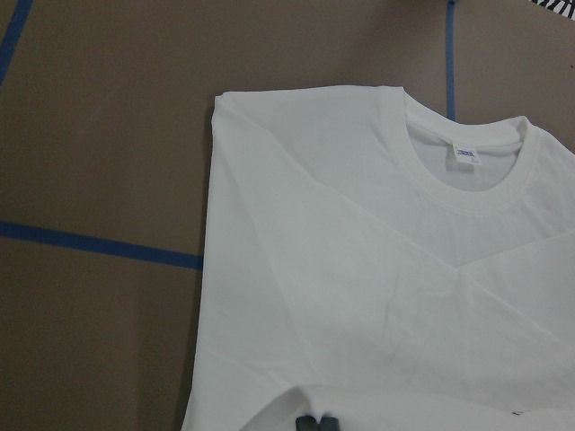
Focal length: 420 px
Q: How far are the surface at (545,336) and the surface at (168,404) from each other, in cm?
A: About 34.1 cm
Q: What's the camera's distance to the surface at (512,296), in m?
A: About 0.394 m
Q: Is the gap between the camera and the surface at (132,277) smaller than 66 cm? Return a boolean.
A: True
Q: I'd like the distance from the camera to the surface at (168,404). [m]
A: About 0.282 m
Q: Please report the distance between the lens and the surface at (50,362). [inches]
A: About 10.6 in
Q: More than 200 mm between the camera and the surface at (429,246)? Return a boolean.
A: True
